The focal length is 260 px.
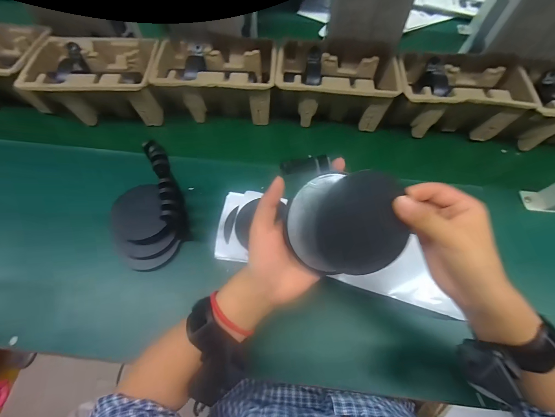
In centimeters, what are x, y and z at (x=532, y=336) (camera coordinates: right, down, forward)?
(22.8, 11.4, 23.0)

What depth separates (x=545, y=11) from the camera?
1.438 feet

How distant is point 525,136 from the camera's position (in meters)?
0.51

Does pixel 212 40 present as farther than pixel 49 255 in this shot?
No

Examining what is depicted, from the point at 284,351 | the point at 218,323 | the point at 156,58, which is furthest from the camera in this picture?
the point at 156,58

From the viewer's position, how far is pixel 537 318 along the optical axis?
233 mm

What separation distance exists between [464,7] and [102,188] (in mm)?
1199

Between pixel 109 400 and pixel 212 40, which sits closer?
pixel 109 400

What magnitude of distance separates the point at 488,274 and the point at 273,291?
0.19 metres

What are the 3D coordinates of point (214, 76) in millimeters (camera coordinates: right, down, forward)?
(-116, -240, 469)

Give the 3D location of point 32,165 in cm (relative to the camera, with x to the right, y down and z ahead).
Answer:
(-62.6, -11.1, 65.9)

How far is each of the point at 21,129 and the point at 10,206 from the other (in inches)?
8.39

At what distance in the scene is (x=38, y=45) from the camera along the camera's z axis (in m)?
0.49

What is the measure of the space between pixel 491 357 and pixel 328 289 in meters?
0.25

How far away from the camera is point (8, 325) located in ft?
1.35

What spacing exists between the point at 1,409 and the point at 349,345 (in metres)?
1.26

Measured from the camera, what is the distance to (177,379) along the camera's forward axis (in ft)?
0.89

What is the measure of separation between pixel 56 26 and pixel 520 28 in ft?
3.13

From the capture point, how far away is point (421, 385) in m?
0.38

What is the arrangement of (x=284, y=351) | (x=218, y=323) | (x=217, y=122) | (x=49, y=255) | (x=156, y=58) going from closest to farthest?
1. (x=218, y=323)
2. (x=284, y=351)
3. (x=156, y=58)
4. (x=217, y=122)
5. (x=49, y=255)

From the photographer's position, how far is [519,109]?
44.7 cm

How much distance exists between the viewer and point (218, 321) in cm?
25.5

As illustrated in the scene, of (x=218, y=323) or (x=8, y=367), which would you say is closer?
(x=218, y=323)
